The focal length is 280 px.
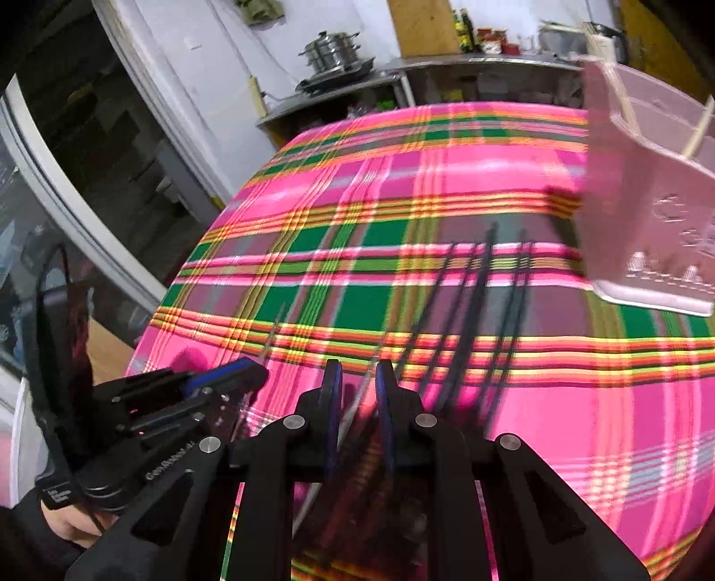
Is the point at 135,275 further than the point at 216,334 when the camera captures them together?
Yes

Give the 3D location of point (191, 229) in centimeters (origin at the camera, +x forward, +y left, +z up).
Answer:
(226.4, 160.4, 69.1)

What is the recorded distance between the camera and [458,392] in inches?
5.35

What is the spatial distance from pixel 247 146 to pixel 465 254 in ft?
4.331

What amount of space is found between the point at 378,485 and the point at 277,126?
1.537 meters

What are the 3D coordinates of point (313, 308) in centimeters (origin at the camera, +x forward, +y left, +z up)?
(21.0, 3.3, -0.6)

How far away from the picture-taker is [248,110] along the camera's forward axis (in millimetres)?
1035

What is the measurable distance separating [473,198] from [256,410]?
0.814 feet

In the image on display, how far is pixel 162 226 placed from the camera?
262.0cm

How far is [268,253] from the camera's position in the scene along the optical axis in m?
0.274

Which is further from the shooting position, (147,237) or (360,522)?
(147,237)

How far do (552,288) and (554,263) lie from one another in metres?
0.022

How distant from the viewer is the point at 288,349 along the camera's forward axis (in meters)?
0.195

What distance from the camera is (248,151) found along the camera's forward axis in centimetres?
112.9

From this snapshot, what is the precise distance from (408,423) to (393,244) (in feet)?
0.537

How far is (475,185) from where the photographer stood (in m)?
0.229

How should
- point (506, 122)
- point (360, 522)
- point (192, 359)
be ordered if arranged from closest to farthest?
point (360, 522) → point (192, 359) → point (506, 122)

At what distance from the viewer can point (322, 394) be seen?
94 mm

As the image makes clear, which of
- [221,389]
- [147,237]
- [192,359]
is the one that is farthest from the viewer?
[147,237]

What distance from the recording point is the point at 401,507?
10.9 centimetres

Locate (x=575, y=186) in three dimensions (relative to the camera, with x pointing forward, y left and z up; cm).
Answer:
(18.6, -21.2, 11.0)

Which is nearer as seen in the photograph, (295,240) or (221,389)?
(221,389)

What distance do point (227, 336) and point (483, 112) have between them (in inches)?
19.17
